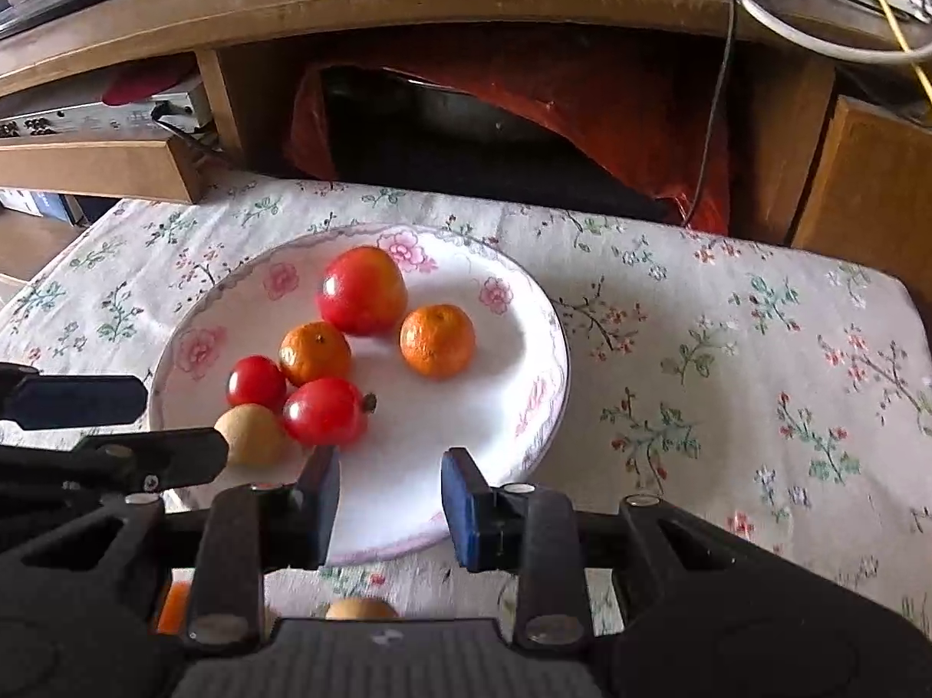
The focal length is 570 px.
If the photo were flipped vertically, which side would the small red tomato @ (x=255, y=381) be on, left or right?
A. right
B. left
Answer:
B
If the gripper is at the image centre, which way, left or right, must it move in the image to reach the small red tomato @ (x=255, y=381)?
A. left
B. right
Answer:
A
